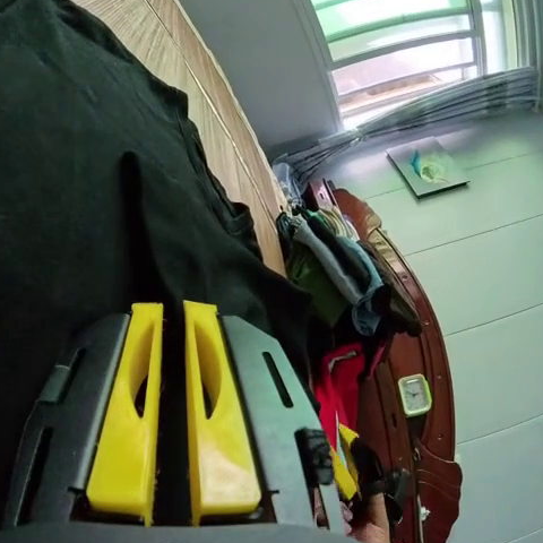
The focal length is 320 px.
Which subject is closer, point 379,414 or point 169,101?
point 169,101

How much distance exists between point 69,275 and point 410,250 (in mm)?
3036

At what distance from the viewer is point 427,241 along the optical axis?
2854mm

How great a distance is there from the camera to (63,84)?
20.4 cm

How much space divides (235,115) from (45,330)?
67.35 inches

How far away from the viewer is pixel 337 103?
324.8 centimetres

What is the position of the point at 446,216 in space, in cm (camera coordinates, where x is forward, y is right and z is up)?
(293.7, 170.6, 54.3)

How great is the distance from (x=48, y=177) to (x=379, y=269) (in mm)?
1547

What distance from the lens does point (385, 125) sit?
11.176ft

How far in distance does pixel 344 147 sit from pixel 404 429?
281.8 centimetres

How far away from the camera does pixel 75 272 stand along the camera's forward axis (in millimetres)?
162

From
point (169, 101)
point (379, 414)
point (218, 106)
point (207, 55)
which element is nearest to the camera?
point (169, 101)

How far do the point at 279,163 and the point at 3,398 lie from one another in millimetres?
3466

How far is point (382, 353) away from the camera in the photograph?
180.2 cm

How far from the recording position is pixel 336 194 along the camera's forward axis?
3316 millimetres

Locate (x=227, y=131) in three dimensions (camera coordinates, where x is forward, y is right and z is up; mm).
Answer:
(1059, -127, 485)

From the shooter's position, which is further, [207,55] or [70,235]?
[207,55]

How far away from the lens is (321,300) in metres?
1.40

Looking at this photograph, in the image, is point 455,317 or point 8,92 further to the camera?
point 455,317

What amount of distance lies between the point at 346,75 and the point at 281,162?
1.29 meters

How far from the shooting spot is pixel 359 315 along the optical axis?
153.8cm

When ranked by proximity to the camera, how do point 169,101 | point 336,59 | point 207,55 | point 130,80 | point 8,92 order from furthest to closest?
point 336,59, point 207,55, point 169,101, point 130,80, point 8,92

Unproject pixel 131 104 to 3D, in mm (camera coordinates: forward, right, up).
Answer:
(331, -152, 206)
